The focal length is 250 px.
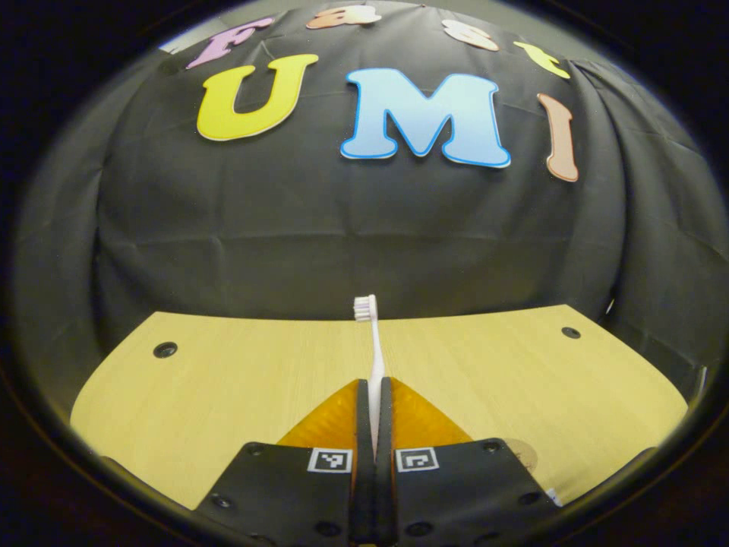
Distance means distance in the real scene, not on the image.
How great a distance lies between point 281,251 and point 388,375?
36.5cm

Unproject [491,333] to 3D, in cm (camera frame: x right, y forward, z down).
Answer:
(26.9, 44.4, 14.3)

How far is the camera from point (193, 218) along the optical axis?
1.552 ft

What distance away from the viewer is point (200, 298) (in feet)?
1.716

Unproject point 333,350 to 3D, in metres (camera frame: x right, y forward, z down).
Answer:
(-0.054, 0.398, 0.153)

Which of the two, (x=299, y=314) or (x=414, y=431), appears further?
(x=299, y=314)

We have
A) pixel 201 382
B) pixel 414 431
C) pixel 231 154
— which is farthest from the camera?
pixel 231 154

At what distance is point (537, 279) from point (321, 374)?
2.006 ft

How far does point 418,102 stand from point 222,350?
72.4cm

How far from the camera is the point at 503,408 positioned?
9.86 inches

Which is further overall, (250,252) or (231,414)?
(250,252)

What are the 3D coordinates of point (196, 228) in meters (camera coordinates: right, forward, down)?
(-0.417, 0.480, -0.129)

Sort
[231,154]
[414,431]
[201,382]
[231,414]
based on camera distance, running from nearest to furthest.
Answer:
1. [414,431]
2. [231,414]
3. [201,382]
4. [231,154]

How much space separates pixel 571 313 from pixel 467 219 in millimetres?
444

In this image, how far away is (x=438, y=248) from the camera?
52.0cm

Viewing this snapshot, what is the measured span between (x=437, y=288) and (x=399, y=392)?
0.451 meters

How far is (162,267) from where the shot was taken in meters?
0.490

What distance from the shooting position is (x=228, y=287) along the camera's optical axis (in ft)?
1.714

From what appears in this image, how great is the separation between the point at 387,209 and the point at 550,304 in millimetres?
594

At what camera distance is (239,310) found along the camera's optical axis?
0.537 meters

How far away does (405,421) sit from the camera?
0.294 feet

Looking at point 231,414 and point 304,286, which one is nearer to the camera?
point 231,414

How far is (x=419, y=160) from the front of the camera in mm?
467
